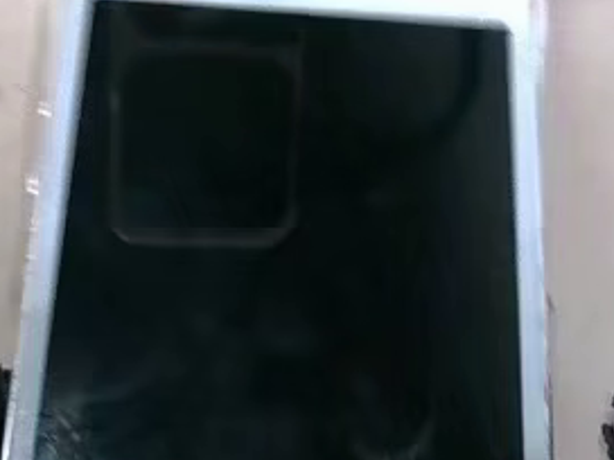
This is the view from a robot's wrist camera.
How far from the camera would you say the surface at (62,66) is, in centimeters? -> 10.2 cm.
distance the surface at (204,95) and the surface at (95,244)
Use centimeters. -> 2.1 cm.
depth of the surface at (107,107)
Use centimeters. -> 10.0 cm.
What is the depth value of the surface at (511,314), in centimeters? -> 9.9 cm.
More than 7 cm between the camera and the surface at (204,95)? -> Yes.
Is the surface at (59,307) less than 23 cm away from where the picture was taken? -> Yes.
